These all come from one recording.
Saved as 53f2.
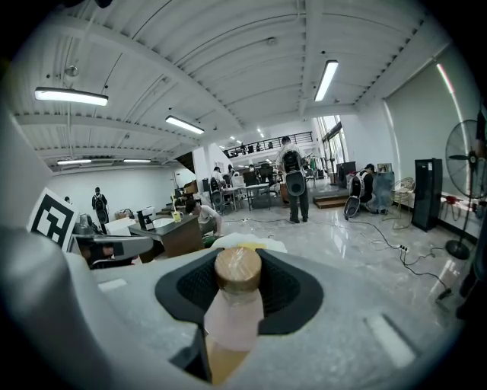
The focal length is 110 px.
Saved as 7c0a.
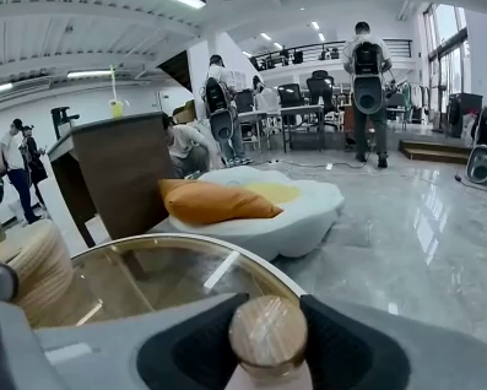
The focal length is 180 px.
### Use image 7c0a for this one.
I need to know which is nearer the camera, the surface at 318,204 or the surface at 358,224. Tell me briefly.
Should be the surface at 318,204.

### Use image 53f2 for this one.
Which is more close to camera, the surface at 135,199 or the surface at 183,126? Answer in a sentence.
That would be the surface at 183,126.

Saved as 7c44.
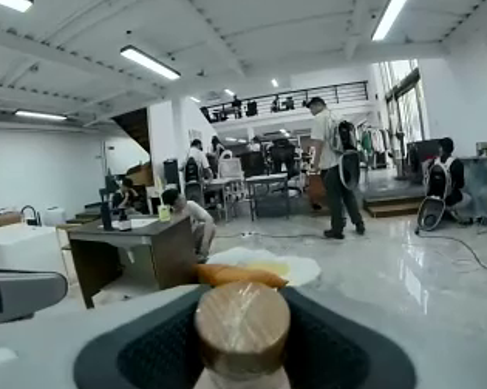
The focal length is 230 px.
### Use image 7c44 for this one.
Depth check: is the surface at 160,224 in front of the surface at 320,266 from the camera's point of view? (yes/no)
Yes

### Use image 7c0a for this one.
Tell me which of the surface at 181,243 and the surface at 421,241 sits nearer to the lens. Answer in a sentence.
It's the surface at 181,243.

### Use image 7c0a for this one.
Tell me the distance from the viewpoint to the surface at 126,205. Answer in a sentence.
That's 0.82 metres.

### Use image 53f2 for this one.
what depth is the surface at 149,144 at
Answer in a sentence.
The surface at 149,144 sits about 3.30 metres away.

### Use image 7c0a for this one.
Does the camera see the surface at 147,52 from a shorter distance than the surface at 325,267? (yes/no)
No

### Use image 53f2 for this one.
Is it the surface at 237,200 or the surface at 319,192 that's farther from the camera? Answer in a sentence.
My answer is the surface at 237,200.

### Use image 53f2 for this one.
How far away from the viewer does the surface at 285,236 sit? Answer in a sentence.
It's roughly 1.77 metres from the lens.

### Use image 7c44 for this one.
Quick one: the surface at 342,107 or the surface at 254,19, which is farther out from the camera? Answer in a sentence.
That would be the surface at 342,107.

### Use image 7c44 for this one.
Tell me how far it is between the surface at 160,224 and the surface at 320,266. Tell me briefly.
About 1.53 metres.

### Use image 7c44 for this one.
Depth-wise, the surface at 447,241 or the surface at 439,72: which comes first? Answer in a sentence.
It's the surface at 447,241.

